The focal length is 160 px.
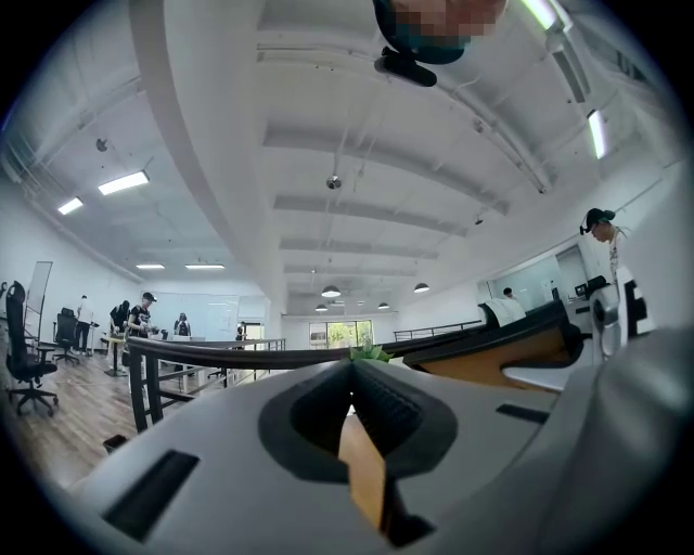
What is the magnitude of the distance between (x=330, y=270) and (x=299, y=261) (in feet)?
3.272

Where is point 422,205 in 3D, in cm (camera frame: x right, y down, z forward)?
(169.5, -161.5, 326.6)

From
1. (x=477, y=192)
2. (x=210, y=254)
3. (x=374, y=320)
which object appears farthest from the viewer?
(x=374, y=320)

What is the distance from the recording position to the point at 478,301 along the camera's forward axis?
431.7cm

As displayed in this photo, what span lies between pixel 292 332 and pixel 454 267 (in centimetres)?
575.6

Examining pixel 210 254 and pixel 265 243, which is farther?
pixel 210 254

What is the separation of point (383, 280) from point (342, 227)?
291.7 cm

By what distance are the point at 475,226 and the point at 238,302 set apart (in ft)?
23.597

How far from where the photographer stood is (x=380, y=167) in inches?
92.06

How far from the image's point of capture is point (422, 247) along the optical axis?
16.090ft

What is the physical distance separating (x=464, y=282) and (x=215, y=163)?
19.955 ft

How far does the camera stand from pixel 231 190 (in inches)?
53.93

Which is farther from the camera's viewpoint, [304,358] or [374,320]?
[374,320]

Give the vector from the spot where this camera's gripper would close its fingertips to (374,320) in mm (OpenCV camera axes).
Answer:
(1056, 1516, 5788)

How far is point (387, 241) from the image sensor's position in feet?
14.887

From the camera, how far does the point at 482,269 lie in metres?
4.093

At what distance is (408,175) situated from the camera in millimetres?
2397

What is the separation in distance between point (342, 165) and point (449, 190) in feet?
6.728

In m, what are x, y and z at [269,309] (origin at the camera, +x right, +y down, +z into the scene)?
(-2.241, 0.926, 4.510)

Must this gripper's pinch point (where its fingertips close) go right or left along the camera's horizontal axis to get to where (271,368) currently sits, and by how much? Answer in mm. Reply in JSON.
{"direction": "left", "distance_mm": 331}

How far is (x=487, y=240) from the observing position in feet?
12.930

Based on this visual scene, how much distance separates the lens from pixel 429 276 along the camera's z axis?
539.5 centimetres

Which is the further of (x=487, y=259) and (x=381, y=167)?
(x=487, y=259)

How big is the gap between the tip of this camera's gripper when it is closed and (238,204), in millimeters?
2159

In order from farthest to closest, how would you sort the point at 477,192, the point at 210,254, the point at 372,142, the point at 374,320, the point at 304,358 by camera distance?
the point at 374,320 → the point at 210,254 → the point at 477,192 → the point at 372,142 → the point at 304,358

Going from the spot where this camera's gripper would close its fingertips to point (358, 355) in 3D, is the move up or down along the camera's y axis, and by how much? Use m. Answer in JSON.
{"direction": "down", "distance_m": 0.175}

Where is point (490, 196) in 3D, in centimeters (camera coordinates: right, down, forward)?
(338.8, -190.9, 285.5)
